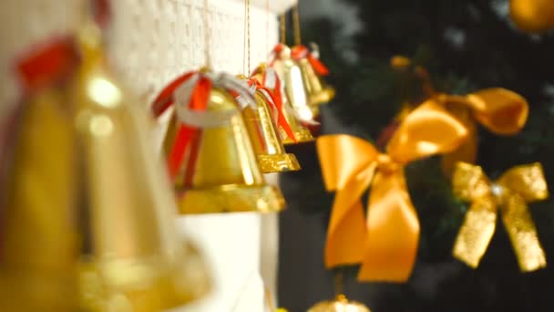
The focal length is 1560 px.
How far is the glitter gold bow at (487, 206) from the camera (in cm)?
79.1
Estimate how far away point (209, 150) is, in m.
0.612
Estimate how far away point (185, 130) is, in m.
0.611
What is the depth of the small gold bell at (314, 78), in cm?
81.2
